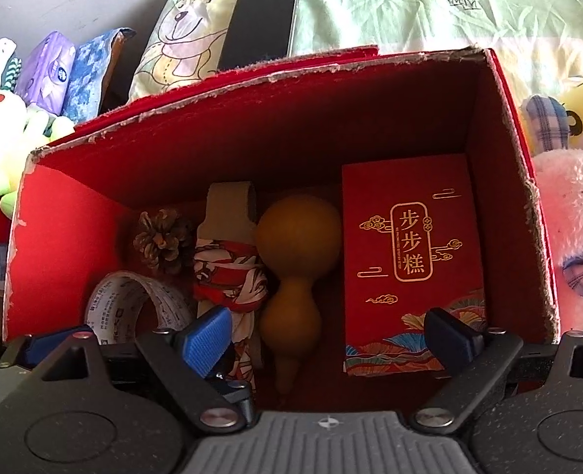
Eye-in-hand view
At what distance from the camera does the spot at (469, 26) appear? around 10.9 inches
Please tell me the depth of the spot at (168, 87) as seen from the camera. around 13.8 inches
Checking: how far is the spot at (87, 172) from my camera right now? around 9.5 inches
